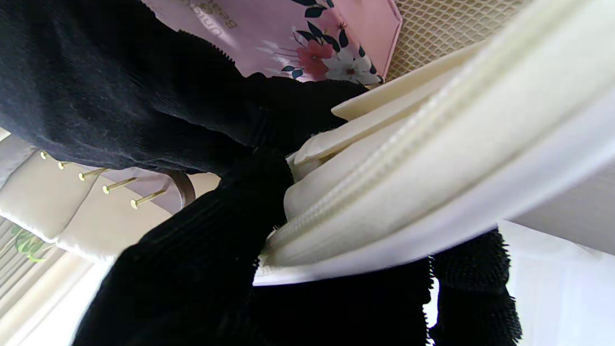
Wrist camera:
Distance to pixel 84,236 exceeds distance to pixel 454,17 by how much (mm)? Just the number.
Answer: 304
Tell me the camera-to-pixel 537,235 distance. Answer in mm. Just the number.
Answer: 374
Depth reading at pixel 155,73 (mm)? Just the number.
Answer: 98
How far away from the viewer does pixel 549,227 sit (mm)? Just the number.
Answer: 361
